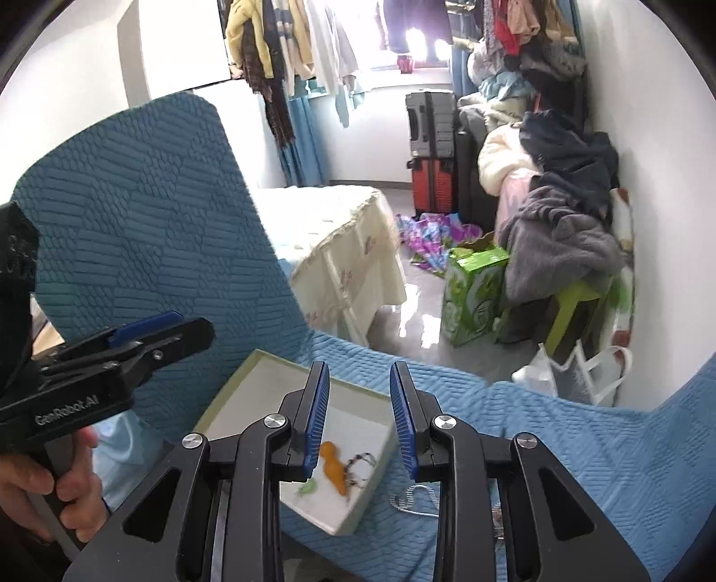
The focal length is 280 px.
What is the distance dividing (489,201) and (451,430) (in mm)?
1448

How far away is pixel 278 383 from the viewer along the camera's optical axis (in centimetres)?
45.0

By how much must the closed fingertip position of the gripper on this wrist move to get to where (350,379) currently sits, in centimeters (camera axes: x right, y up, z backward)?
(-1.0, -10.8, -34.6)

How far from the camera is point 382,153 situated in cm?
212.9

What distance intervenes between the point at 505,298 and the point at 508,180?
47.1 centimetres

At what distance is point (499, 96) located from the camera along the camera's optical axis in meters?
0.94

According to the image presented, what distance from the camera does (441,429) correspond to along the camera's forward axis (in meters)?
0.07

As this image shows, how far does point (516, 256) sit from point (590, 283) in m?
0.24

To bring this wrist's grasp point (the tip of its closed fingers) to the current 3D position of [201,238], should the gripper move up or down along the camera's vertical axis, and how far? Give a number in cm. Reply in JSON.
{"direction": "up", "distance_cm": 12.0}

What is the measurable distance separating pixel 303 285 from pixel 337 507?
0.43m

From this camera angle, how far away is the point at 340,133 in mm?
2136

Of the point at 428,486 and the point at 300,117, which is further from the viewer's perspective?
the point at 300,117

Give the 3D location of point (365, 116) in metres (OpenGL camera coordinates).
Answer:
(0.083, 1.515, -1.928)

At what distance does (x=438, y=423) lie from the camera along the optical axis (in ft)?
0.25

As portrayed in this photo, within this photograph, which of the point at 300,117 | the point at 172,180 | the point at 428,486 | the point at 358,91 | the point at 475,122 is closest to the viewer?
the point at 172,180

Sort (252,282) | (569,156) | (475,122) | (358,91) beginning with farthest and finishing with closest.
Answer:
(358,91)
(475,122)
(569,156)
(252,282)

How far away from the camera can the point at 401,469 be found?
13.19 inches

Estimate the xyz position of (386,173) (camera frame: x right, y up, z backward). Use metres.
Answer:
(0.270, 1.106, -2.252)

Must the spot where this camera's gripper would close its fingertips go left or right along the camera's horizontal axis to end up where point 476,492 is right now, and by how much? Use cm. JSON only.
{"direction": "right", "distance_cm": 2.8}

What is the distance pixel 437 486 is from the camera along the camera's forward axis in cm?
30.3

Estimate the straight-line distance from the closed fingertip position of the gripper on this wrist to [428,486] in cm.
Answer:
30.2

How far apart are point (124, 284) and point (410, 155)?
225.7 centimetres

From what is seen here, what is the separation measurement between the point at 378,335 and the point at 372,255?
37.5 centimetres

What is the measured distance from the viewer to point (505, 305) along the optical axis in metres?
0.82

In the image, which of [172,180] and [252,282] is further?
[252,282]

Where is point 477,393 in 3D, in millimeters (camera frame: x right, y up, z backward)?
(199, -155, -399)

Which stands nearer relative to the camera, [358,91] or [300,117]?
[358,91]
